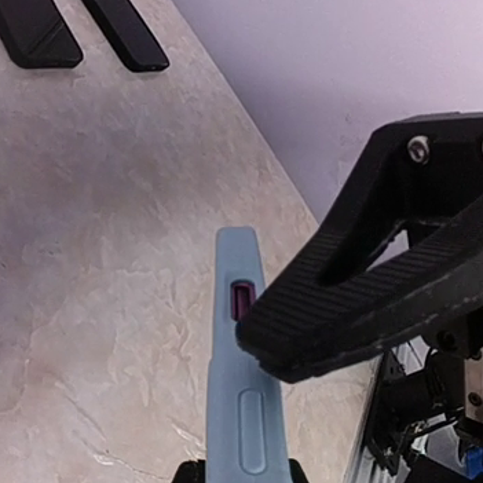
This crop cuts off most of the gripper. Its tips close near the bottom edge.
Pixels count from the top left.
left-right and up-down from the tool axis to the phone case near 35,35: 158 mm to the left and 82 mm up
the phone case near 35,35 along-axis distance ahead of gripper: 323 mm
